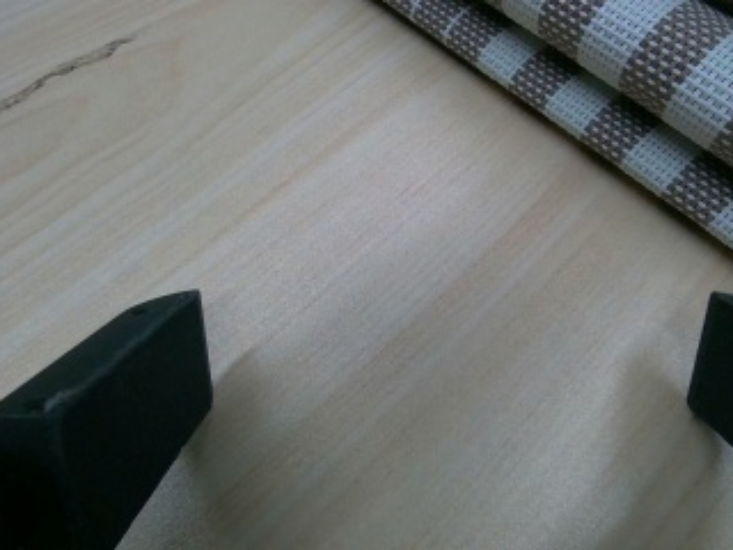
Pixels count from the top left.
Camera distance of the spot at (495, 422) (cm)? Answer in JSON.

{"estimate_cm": 10}

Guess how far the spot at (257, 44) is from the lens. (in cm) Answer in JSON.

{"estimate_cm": 15}

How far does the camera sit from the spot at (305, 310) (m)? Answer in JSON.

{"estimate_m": 0.11}

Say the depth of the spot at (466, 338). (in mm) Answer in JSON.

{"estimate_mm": 104}

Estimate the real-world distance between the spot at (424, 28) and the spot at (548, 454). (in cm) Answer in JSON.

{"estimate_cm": 12}

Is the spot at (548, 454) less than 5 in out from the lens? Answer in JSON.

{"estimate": true}

